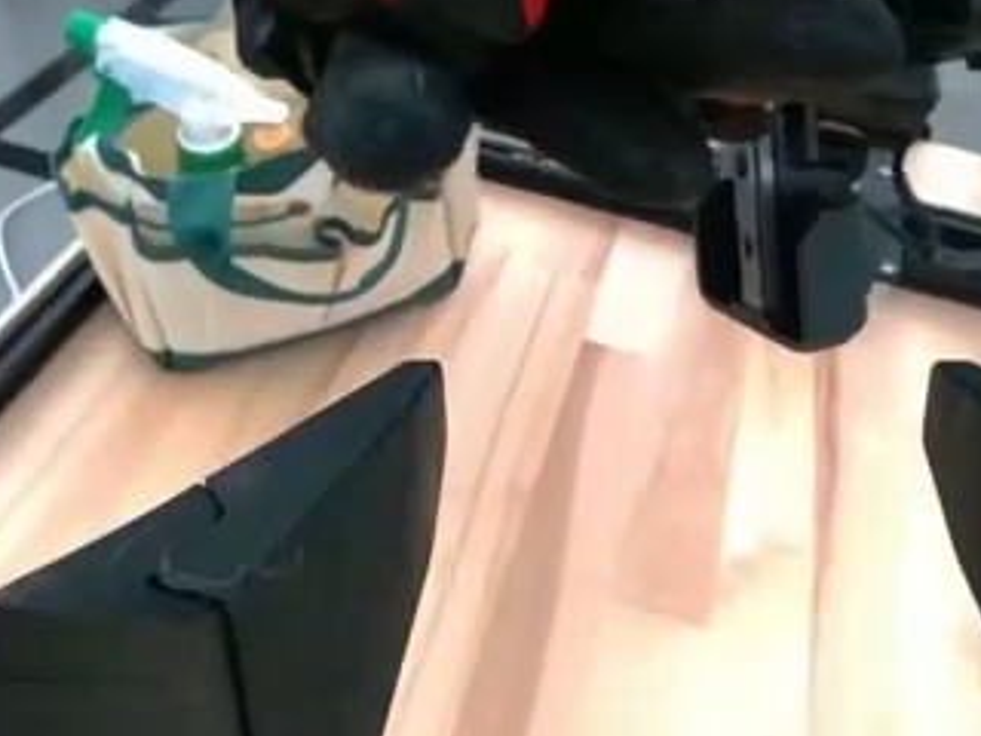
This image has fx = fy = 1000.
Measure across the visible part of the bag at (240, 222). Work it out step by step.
Physical size ≈ 19.5 cm
Edge pixels: (77, 229), (475, 213)
Size in the image = √((475 − 77)² + (229 − 213)²) = 398 px
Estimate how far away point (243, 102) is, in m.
0.43
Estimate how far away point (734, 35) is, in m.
0.16
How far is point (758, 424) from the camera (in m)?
0.53
